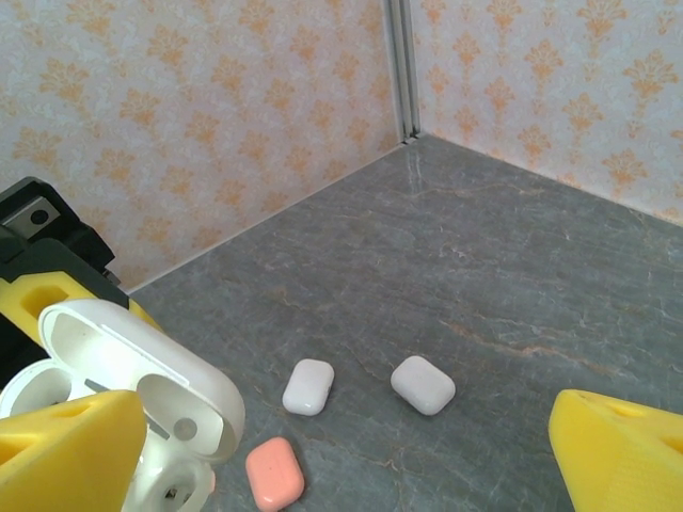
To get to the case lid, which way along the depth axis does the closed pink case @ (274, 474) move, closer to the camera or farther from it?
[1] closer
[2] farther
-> 1
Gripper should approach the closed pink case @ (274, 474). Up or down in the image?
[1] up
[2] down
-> 2
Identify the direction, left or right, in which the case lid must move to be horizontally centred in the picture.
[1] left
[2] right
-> 2
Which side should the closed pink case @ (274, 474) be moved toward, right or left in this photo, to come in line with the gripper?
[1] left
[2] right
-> 2
